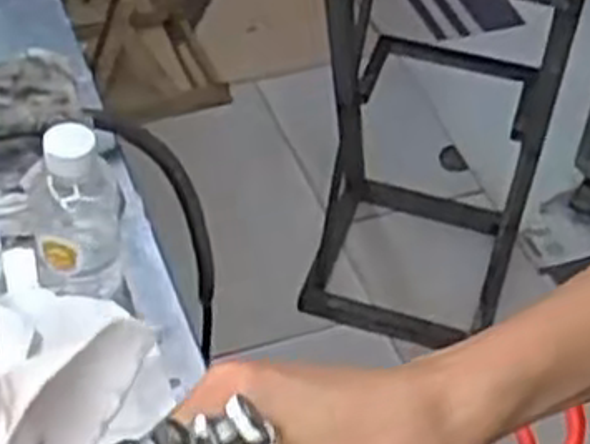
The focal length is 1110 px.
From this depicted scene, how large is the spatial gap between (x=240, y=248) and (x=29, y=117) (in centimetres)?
145.0

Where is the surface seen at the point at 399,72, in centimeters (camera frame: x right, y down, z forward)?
(18.8, -26.6, 202.0)

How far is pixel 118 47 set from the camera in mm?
2081

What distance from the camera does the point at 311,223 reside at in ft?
7.731

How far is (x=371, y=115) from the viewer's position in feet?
6.757

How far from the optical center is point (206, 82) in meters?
2.244

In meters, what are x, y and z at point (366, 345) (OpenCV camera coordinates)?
(0.114, 0.196, 1.763)

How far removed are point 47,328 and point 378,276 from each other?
4.199ft

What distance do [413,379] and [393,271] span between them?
1588mm

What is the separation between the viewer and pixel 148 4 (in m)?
2.542

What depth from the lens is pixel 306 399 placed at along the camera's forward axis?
35.3 centimetres

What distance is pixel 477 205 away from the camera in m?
2.120

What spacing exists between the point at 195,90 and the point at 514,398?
6.211ft

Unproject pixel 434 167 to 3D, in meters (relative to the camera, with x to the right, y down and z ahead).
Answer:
(0.266, -0.103, 2.129)

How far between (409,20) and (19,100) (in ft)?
4.915

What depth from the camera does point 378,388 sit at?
0.361m

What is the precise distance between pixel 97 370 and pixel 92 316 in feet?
1.135

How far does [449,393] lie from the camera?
363mm
